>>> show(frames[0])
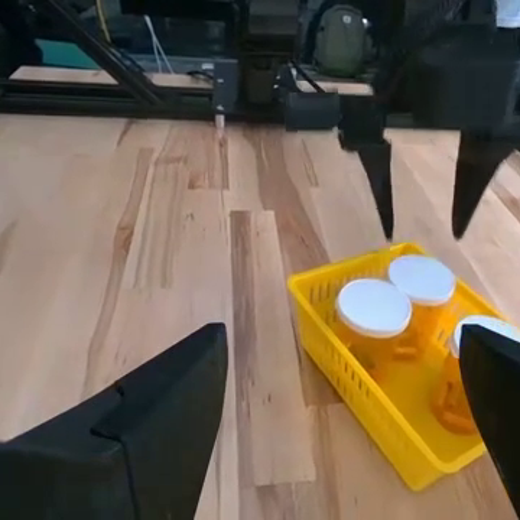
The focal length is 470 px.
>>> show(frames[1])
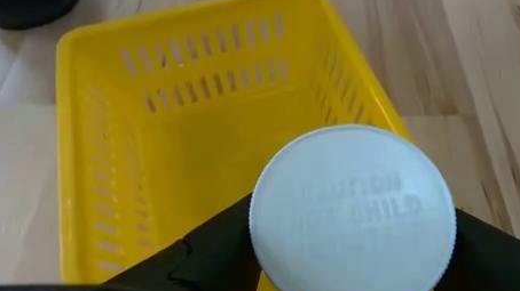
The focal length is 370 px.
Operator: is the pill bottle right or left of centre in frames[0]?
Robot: right
